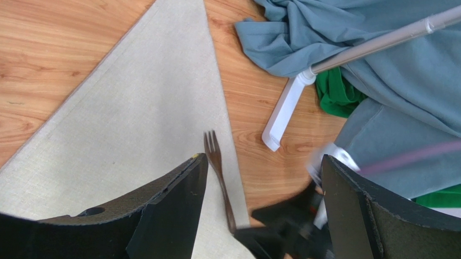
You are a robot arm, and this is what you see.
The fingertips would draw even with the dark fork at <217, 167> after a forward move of 14.4 cm.
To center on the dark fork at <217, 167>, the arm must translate left.
